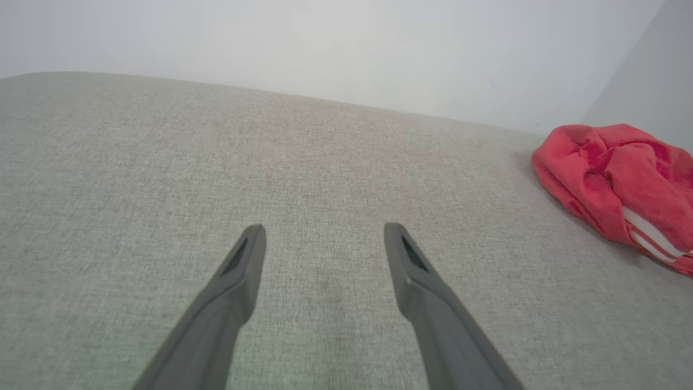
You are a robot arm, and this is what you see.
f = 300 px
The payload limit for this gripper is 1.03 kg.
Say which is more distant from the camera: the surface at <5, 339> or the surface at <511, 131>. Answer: surface at <511, 131>
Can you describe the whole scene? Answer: A wide grey surface with a woven texture fills most of the view, with pale walls behind it. A bunched-up red garment with white stripes lies near the right edge, and two dark gripper fingers reach in from the bottom.
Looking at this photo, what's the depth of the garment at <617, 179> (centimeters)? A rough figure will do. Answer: 24
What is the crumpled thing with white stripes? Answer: A red garment
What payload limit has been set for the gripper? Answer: The gripper's payload limit is 1.03 kg.
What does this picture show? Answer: A gripper with two dark fingers is held over a grey fabric-like surface with a crumpled red garment lying on it.
